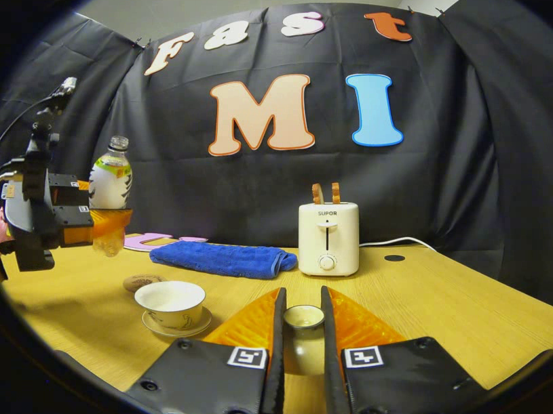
Input: Suppose you tipped the photo onto its side so its top edge faced right. Which of the white teacup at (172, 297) or the white toaster would sit nearer the right edge?
Output: the white toaster
Input: If the wrist camera were aimed at the white toaster, which way should it pan to aim at the white teacup, right or left?
Output: left
Input: Is the white toaster's pixel column index in the image higher than the white teacup's?
Output: yes
